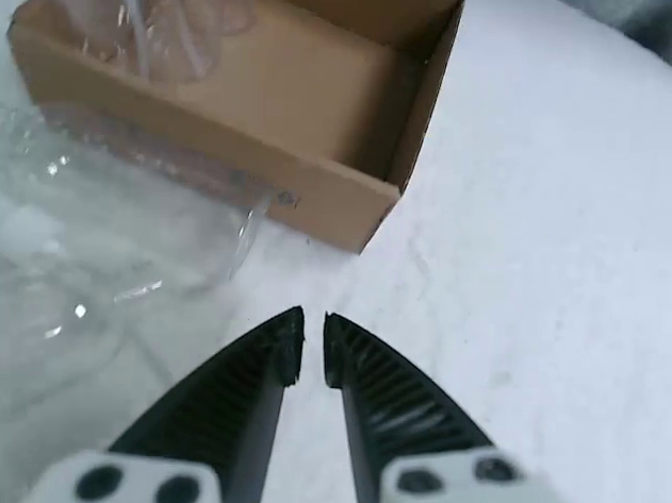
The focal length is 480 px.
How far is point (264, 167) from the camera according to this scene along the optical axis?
19.3 centimetres

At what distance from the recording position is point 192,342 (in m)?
0.193

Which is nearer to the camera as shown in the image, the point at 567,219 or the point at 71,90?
the point at 71,90

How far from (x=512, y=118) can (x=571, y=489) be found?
218 millimetres

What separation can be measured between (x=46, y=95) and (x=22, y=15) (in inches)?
1.29

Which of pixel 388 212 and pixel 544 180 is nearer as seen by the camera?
pixel 388 212

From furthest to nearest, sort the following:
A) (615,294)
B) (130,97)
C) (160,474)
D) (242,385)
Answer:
(615,294)
(130,97)
(242,385)
(160,474)

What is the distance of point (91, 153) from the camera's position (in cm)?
22.0

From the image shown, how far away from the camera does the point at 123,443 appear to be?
0.083m

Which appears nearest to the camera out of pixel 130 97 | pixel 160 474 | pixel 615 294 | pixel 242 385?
pixel 160 474

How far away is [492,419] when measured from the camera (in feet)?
0.700

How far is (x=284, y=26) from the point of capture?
291 mm

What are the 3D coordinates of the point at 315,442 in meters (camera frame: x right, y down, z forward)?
(-0.008, 0.075, 0.188)

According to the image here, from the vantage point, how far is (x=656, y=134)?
34.4cm

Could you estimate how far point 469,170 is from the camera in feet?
0.924

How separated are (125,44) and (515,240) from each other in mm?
233

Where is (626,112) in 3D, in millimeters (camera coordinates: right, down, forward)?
(212, -102, 348)

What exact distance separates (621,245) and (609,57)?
0.185 meters

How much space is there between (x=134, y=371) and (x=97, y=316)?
2.7cm

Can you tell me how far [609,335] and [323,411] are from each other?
0.160 m

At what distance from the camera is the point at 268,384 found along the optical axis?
0.351 ft

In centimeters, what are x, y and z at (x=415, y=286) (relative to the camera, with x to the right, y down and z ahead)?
(3.9, 1.7, 23.4)

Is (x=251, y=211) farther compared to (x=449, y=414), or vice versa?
(x=251, y=211)
